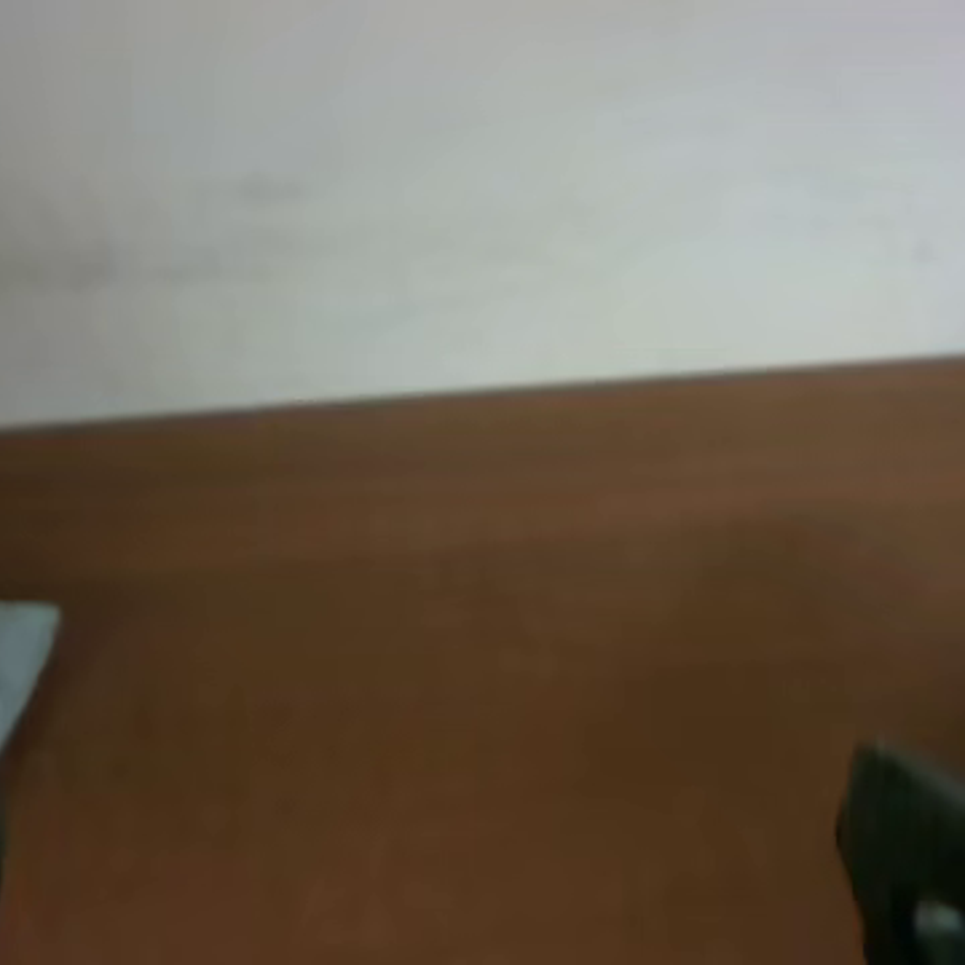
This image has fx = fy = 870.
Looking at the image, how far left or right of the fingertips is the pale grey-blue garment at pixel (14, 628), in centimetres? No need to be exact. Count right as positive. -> -22
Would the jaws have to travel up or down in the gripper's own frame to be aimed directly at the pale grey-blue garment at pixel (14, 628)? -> down
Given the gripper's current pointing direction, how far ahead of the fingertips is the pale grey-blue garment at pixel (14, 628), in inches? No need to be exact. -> 12
